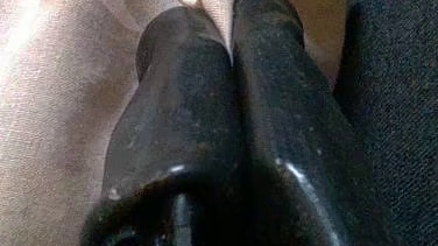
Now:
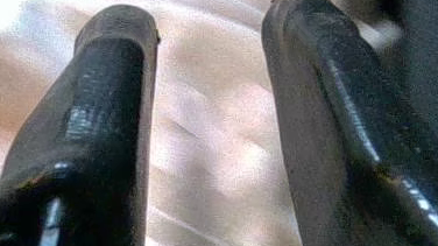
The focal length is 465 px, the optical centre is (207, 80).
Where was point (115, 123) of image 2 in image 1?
on the gripper
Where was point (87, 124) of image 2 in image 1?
moved
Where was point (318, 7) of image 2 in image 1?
on the gripper
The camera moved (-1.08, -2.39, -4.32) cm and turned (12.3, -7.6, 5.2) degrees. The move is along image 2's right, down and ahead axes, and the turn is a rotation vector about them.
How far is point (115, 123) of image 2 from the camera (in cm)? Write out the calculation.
In image 1: it moves with the camera, so can't triangulate
Depth by eye ≈ 6.0 cm
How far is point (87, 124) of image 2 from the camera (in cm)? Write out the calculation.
In image 1: it moved, so can't triangulate
Depth by eye ≈ 5.9 cm
